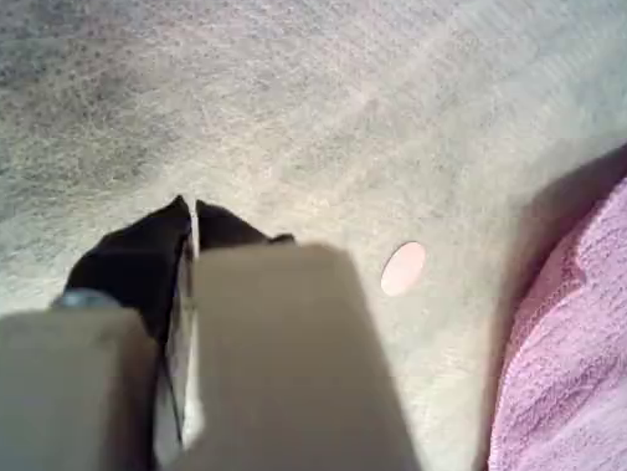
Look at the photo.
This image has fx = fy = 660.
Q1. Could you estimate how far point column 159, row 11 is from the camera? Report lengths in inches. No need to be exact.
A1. 3 in

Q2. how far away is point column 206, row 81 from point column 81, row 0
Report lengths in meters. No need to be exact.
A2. 0.02 m

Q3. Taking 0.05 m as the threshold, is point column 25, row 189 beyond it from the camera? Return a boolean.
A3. true

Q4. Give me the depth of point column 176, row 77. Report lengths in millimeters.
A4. 79 mm

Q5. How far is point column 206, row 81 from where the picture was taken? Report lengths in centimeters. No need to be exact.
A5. 8 cm

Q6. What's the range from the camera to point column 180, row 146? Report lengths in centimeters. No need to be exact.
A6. 8 cm

